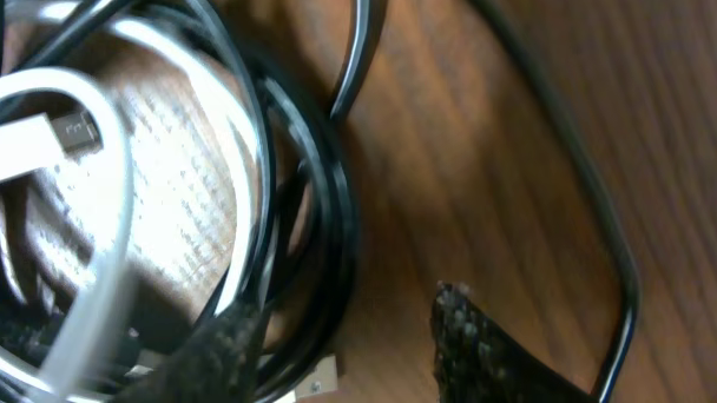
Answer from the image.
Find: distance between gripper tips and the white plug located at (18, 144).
approx. 86 mm
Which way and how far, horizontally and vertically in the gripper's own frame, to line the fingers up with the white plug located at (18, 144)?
left 73 mm, up 44 mm
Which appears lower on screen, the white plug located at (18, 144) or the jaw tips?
the jaw tips
